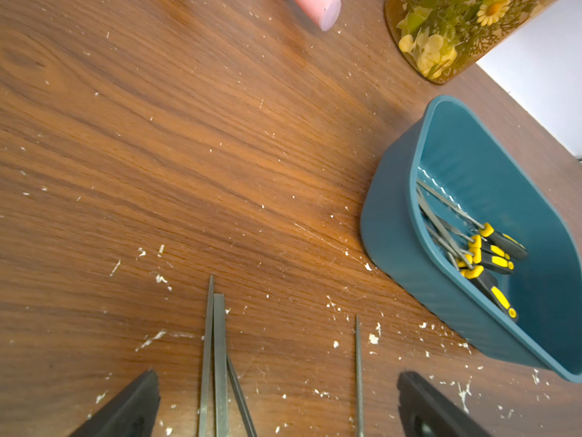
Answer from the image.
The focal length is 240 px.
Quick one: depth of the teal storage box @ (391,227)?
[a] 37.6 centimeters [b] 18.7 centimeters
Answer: b
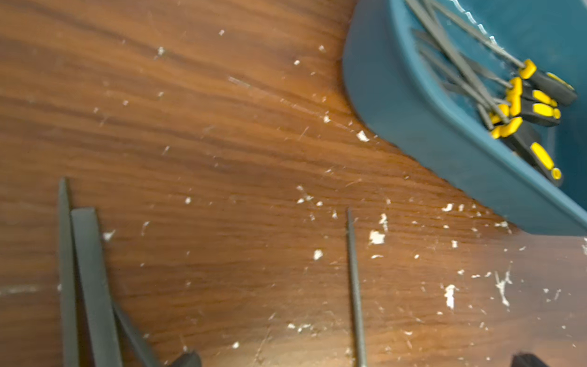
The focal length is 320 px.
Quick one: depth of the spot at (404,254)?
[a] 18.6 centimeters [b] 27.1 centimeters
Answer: a
